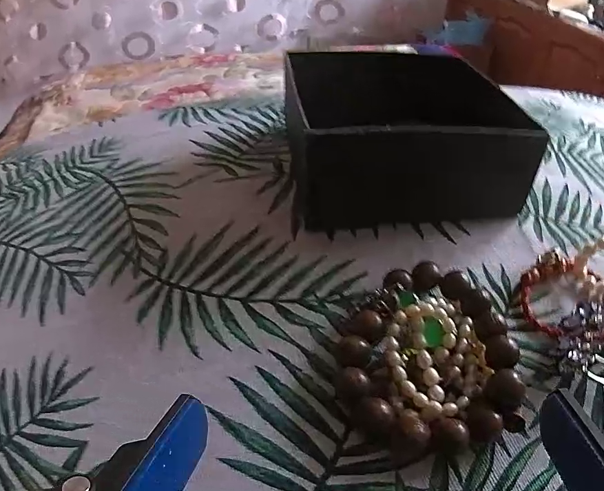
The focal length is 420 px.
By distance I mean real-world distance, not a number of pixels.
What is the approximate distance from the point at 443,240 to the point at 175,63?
131.1 centimetres

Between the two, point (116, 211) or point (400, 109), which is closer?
point (116, 211)

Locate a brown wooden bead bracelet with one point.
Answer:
(503,350)

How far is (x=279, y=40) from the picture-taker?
1935 mm

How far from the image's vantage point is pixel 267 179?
0.250m

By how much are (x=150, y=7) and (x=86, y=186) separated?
1.851 meters

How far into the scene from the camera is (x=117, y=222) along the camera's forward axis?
0.226 metres

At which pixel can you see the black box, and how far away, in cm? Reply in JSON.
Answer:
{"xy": [416, 168], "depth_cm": 19.2}

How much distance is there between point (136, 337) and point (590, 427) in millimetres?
166

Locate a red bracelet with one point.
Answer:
[527,291]

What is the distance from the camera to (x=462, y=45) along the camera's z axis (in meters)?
1.630

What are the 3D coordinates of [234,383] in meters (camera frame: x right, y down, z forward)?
(-0.026, 0.051, 0.152)

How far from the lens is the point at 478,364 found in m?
0.143

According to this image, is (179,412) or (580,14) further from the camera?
(580,14)

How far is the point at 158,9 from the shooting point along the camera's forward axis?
5.496 ft

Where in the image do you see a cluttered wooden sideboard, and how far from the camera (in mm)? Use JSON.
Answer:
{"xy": [582, 43], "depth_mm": 1180}

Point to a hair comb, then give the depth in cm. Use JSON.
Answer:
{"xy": [602, 336], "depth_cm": 14.9}

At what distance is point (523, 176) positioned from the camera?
0.201 metres

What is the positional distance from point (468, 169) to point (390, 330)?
98 millimetres

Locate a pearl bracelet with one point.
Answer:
(431, 360)

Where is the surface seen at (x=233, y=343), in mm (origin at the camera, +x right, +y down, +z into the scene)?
(-28, 39, 166)

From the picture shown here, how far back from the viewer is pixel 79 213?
0.233 meters

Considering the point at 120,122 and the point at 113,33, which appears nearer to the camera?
the point at 120,122
